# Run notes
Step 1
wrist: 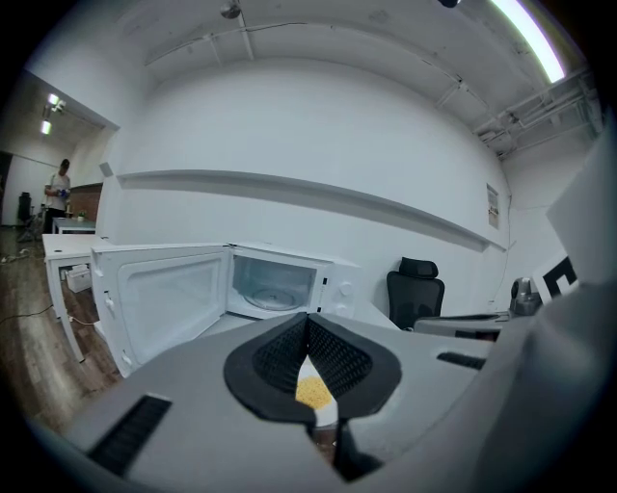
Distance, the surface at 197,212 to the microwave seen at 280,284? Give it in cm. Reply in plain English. The surface at 197,212 and the microwave seen at 280,284 are 106.1 cm apart.
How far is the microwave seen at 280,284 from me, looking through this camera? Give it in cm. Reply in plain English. The microwave seen at 280,284 lies at roughly 72.8 cm from the camera.
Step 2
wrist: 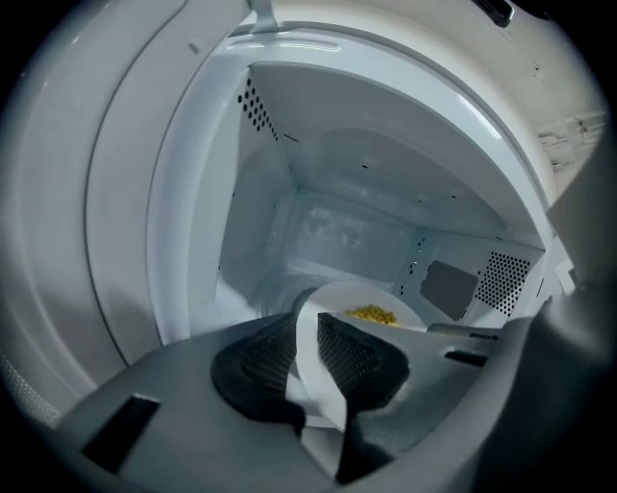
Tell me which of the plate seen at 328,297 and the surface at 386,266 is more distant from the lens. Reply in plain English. Of the plate seen at 328,297 and the surface at 386,266, the camera is farther from the surface at 386,266.
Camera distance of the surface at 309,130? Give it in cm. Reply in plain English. The camera is separated from the surface at 309,130 by 8.2 cm.
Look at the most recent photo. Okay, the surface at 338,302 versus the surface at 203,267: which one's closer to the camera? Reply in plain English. In the depth comparison of the surface at 338,302 and the surface at 203,267, the closer one is the surface at 203,267.
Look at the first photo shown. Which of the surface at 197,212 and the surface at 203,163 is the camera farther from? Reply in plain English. Depth comparison of the surface at 197,212 and the surface at 203,163: the farther is the surface at 197,212.
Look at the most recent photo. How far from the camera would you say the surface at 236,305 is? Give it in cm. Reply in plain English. Seen from the camera, the surface at 236,305 lies at a depth of 13.9 cm.
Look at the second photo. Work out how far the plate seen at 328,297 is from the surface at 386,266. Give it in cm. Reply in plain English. The actual distance between the plate seen at 328,297 and the surface at 386,266 is close to 24.9 cm.
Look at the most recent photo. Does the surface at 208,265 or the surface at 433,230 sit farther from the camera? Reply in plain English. From the camera's viewpoint, the farther of the surface at 208,265 and the surface at 433,230 is the surface at 433,230.
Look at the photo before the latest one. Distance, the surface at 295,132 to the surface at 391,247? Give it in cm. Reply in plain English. Going straight from the surface at 295,132 to the surface at 391,247 covers 126.0 cm.
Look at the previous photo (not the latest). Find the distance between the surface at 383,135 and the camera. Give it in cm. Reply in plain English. From where the picture was taken, the surface at 383,135 is about 100.6 cm away.
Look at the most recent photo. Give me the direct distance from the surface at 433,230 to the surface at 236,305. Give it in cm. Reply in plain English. distance from the surface at 433,230 to the surface at 236,305 is roughly 35.4 cm
